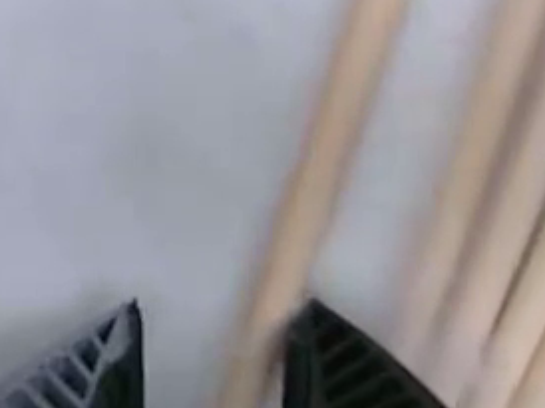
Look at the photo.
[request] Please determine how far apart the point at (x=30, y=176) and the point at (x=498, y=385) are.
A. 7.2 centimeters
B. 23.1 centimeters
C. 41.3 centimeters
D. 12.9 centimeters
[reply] A
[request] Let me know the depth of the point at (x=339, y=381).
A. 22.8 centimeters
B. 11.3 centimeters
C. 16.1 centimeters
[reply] B
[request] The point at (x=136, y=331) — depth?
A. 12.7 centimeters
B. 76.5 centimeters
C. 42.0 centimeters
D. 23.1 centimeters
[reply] A
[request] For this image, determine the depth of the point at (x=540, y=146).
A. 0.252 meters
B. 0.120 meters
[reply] B
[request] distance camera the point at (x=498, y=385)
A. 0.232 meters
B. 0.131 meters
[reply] B
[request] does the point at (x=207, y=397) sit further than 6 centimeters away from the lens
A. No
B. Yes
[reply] B
